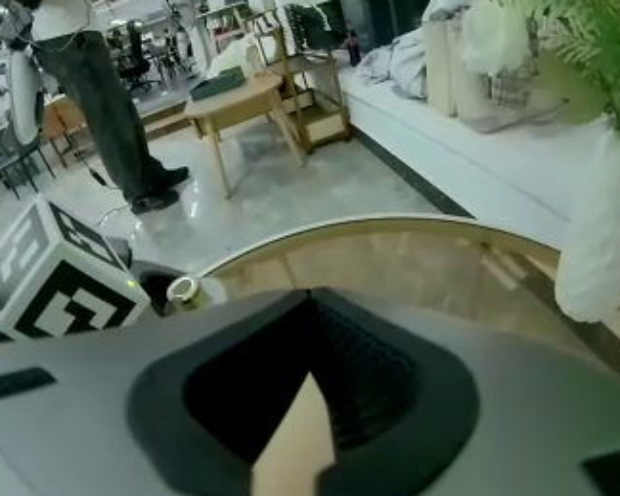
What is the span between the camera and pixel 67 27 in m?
0.759

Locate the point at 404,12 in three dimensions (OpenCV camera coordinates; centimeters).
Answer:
(52.5, -119.7, 113.8)

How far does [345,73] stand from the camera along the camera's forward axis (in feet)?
4.230

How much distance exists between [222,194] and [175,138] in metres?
1.499

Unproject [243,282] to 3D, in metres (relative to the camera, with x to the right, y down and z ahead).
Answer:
(-0.093, 0.051, 0.424)

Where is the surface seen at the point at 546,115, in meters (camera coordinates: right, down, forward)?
(0.564, -0.264, 0.520)

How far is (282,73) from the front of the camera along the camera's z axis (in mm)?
1282

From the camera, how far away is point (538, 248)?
292 mm

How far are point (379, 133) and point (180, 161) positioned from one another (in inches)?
60.82

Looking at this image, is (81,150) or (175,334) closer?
(175,334)

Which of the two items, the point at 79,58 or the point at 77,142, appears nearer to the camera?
the point at 79,58

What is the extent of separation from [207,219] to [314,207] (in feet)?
1.768

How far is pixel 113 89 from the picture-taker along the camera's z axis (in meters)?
1.058

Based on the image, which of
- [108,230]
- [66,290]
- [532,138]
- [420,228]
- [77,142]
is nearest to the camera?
[66,290]

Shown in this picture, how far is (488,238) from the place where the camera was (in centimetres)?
33.3

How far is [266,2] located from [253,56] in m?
1.525

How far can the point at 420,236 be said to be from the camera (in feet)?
1.257

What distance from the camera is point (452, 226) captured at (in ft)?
1.178

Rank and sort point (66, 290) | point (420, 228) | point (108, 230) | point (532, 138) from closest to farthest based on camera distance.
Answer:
1. point (66, 290)
2. point (420, 228)
3. point (532, 138)
4. point (108, 230)

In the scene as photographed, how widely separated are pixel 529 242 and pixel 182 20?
3919mm

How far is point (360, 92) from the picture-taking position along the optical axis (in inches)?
45.35

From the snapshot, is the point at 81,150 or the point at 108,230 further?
the point at 81,150

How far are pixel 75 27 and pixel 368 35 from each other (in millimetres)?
1449
